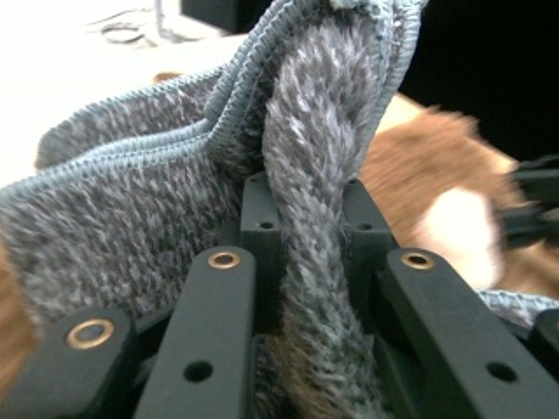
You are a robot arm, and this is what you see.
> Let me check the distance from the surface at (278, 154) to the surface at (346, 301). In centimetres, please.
3.7 cm.
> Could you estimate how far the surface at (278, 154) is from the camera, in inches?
3.6 in.
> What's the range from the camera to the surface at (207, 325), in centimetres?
5.7 cm.
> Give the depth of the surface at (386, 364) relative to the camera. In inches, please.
2.8 in.
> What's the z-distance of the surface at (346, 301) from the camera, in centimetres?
8.1 cm.
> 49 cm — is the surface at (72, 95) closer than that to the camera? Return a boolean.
True
